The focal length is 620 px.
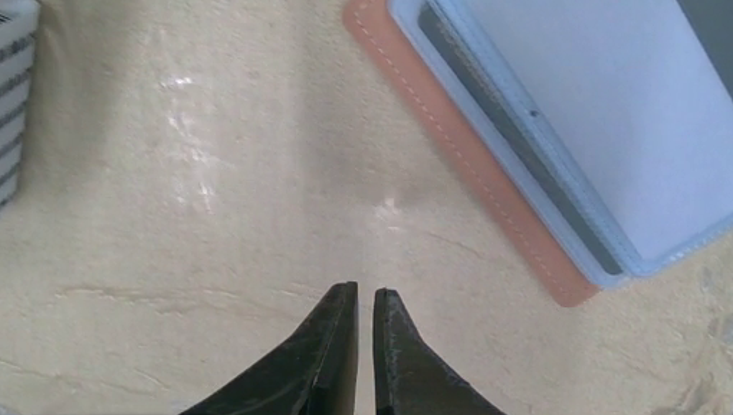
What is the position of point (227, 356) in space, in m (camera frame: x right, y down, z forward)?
(-0.045, 0.049, 0.204)

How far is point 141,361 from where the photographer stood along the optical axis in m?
0.209

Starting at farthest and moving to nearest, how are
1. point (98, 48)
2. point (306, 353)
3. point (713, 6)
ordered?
point (98, 48) → point (713, 6) → point (306, 353)

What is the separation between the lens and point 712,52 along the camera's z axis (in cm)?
13.2

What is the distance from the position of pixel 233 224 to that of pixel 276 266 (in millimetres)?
18

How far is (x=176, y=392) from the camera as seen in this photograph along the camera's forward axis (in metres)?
0.214

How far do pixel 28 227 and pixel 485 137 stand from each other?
13.7 centimetres

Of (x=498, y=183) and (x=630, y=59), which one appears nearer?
(x=630, y=59)

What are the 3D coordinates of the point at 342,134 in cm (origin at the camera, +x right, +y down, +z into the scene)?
(-0.6, -1.9, 16.3)

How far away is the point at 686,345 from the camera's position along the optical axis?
183 mm

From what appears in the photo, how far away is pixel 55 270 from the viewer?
0.639 feet

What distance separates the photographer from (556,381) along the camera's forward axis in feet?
0.640

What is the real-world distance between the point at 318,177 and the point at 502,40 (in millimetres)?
61

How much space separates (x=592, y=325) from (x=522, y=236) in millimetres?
39

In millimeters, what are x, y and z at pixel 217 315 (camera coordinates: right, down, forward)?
(-46, 34, 196)

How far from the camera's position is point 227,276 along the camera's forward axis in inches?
7.45

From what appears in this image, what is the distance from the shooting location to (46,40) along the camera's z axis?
0.160m

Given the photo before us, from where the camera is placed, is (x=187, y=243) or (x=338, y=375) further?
(x=187, y=243)

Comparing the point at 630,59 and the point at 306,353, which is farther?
the point at 630,59

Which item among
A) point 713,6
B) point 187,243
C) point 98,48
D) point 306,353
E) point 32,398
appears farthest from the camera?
point 32,398

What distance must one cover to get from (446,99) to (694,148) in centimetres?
6.1

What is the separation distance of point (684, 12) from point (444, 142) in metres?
0.063

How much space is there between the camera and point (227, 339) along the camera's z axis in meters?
0.201
